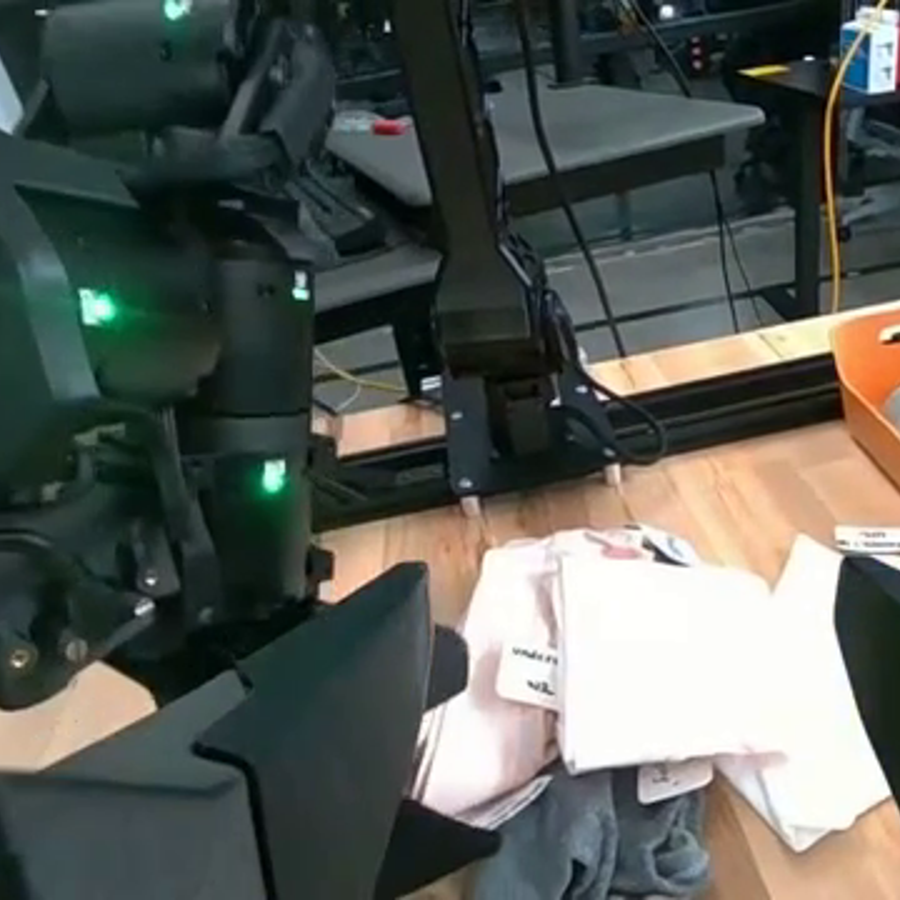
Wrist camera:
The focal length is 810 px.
Pointing the fingers straight at the white cloth located at (x=813, y=788) calls for a shift of 10 centimetres right and 21 centimetres down.
Ignoring sideways offset, the white cloth located at (x=813, y=788) is ahead of the fingertips along the gripper's axis by 19 centimetres.
